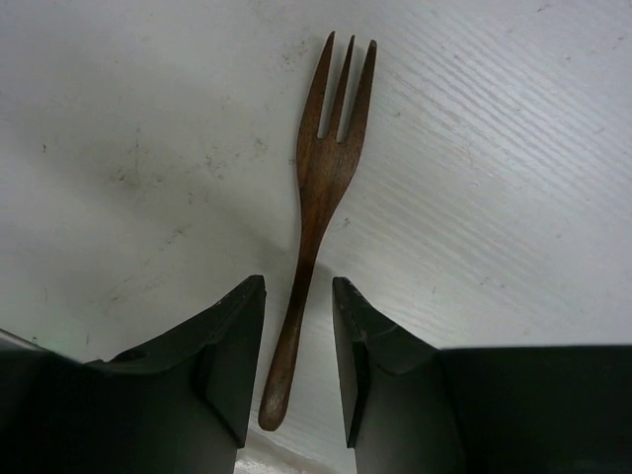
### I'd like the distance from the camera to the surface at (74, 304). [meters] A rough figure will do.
0.16 m

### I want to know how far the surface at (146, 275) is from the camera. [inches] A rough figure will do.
6 in

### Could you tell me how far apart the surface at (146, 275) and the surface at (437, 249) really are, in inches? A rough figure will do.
5 in

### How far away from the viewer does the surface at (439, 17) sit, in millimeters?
131 mm

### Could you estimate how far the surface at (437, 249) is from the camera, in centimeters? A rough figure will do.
16 cm

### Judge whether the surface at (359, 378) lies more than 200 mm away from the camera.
No

